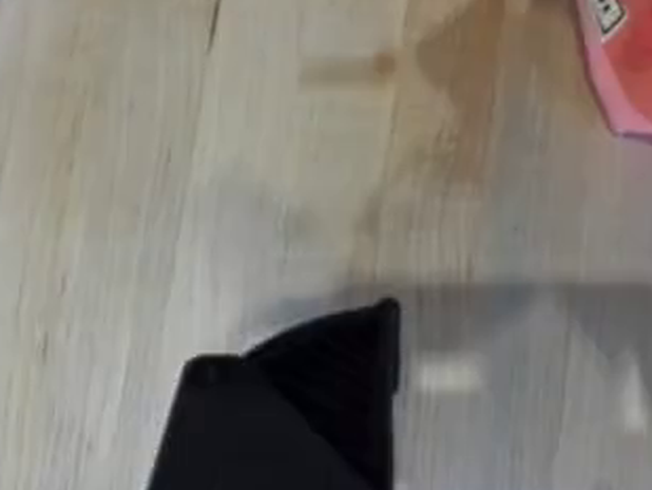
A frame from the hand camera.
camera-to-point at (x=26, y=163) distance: 15.2 in
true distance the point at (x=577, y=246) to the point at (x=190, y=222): 7.0 in
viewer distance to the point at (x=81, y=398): 14.3 in
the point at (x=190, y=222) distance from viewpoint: 14.4 in
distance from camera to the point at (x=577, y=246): 13.1 in
